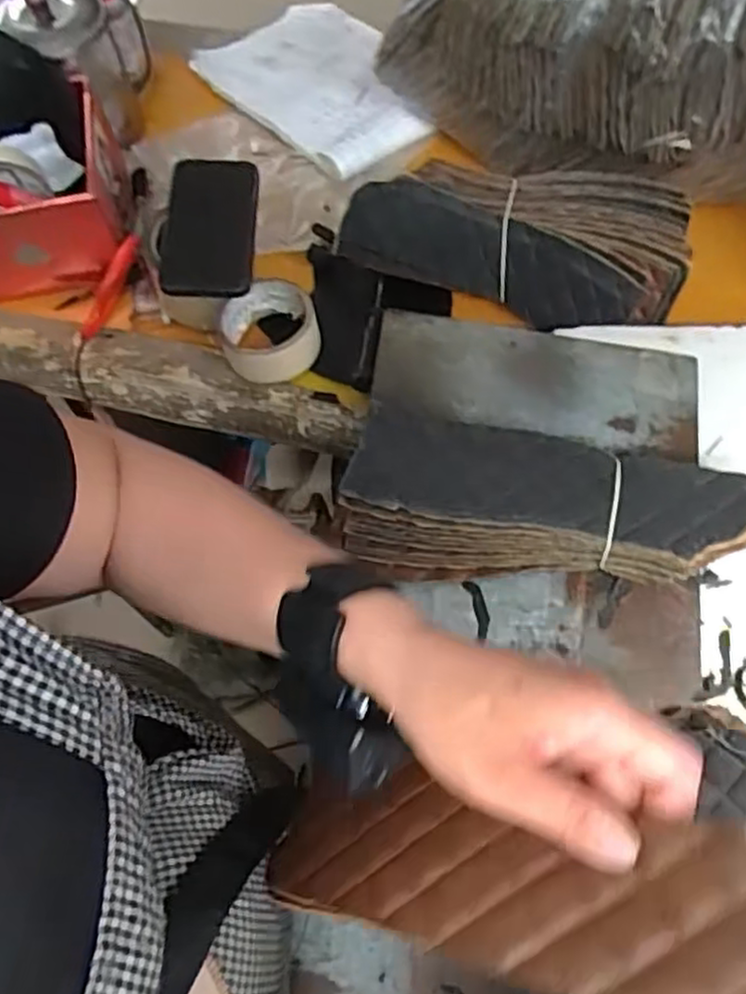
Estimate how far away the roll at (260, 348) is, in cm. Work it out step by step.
Opposite edges: (270, 279), (270, 385)
Actual size ≈ 9.6 cm
Size in the image = 385 - 279 = 106 px
Focal length ≈ 710 px
Depth = focal length · actual size / size in the image = 710 · 9.6 / 106 = 64.3 cm
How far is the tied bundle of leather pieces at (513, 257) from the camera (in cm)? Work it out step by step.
Opposite edges: (337, 235), (688, 262)
Actual size ≈ 31.7 cm
Size in the image = √((688 - 337)² + (262 - 235)²) = 352 px
Depth = focal length · actual size / size in the image = 710 · 31.7 / 352 = 63.9 cm
